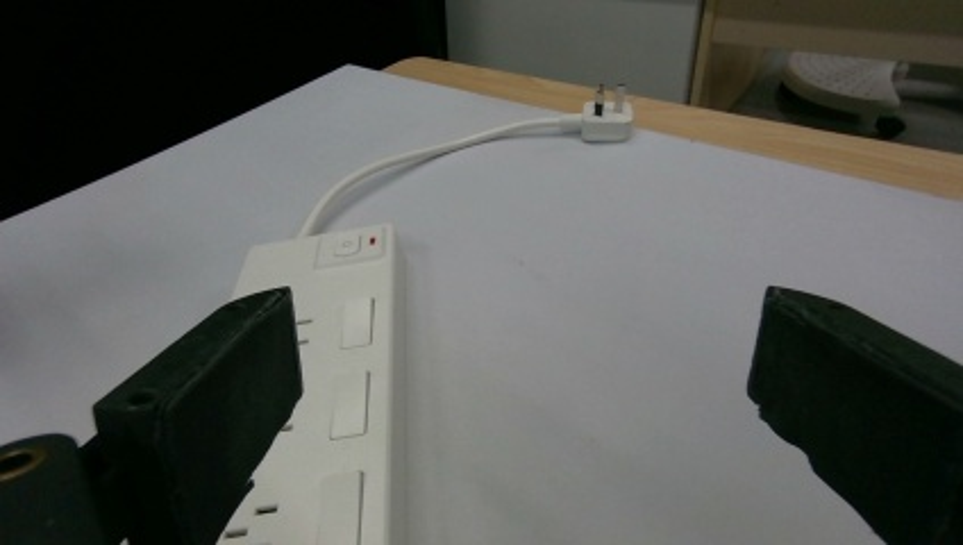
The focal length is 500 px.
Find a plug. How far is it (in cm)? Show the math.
Position in the image: (607, 116)
Edge pixels: (582, 113), (632, 113)
Span in the image = 632 - 582 = 50 px
Physical span: about 3.6 cm
Distance = focal length * physical span / span in the image = 500 * 3.6 / 50 = 36.0 cm
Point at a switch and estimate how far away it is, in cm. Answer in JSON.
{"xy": [348, 414], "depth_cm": 19.0}
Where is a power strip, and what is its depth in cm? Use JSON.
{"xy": [325, 498], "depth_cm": 16.7}
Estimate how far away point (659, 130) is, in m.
0.405
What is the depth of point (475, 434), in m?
0.203
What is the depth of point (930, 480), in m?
0.062
